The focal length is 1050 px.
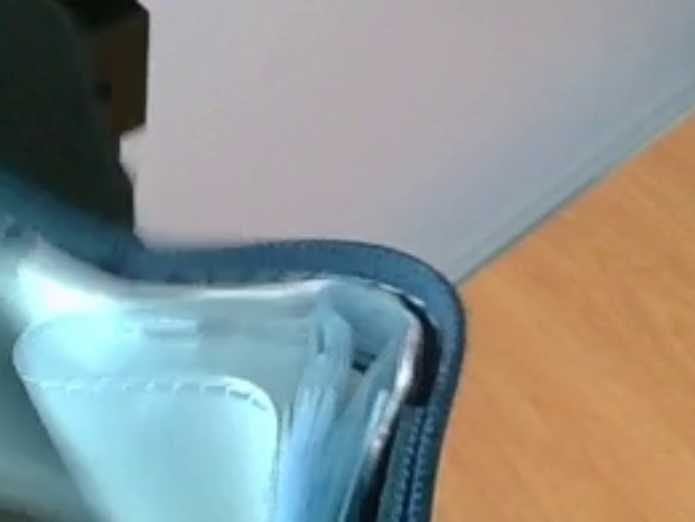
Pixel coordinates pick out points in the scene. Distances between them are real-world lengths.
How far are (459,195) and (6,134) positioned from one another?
68.2 cm

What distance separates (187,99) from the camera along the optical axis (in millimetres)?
681

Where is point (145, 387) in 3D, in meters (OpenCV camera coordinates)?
(-0.018, 0.011, 0.093)

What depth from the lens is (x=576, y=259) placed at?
0.709m

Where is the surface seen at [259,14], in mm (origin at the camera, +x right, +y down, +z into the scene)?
(-56, -156, 670)

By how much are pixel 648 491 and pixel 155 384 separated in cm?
52.2

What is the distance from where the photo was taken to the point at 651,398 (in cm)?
60.7

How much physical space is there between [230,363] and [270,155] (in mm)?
641

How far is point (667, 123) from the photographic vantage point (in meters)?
0.798

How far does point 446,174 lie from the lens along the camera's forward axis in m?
0.783

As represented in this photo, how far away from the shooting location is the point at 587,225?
2.375 feet

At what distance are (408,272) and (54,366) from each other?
3.8 centimetres

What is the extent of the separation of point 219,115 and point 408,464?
63.6cm

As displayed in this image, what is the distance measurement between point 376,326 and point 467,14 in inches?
26.23

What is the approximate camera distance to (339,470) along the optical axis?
0.074 metres

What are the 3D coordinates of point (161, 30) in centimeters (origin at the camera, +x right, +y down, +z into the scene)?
(-11.6, -14.2, 65.1)

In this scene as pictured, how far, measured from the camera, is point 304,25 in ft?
2.249

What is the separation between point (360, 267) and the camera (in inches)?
3.43
